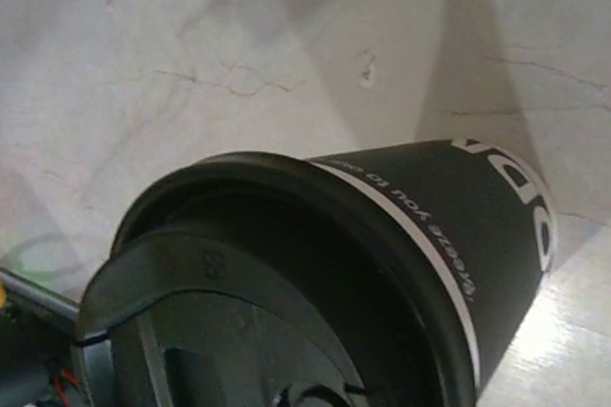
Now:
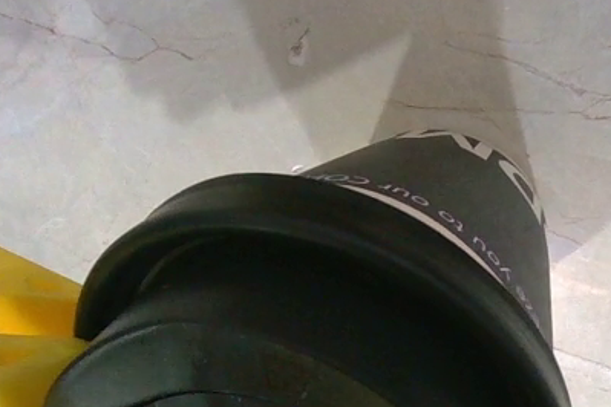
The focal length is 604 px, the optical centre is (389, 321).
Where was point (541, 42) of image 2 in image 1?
[562, 46]
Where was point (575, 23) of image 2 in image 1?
[589, 27]
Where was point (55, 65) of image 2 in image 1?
[195, 105]
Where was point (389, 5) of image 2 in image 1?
[435, 30]
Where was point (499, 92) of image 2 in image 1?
[530, 94]
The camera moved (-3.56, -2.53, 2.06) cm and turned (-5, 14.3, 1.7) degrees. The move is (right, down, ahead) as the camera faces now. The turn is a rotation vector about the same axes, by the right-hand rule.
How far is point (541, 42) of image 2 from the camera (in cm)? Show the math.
Match in image 1: (562, 46)
Lens distortion: small
With the camera's turn undone = (562, 46) rotated by (5, -14.3, -1.7) degrees = (402, -11)
Parallax in x = 402 - 541 = -139 px
Pixels from centre = 402 - 389 = 13 px
Depth = (focal length * move right - pixels from centre * move ahead) / parallax = (604 * (-3.56) - 13 * 2.06) / (-139) = (-2150.24 - 26.78) / (-139) = -2177.02 / (-139) = 15.7 cm
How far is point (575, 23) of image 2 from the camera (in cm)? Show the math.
Match in image 1: (589, 27)
Lens distortion: small
With the camera's turn undone = (589, 27) rotated by (5, -14.3, -1.7) degrees = (427, -29)
Parallax in x = 427 - 575 = -148 px
Pixels from centre = 427 - 389 = 38 px
Depth = (focal length * move right - pixels from centre * move ahead) / parallax = (604 * (-3.56) - 38 * 2.06) / (-148) = (-2150.24 - 78.28) / (-148) = -2228.52 / (-148) = 15.1 cm
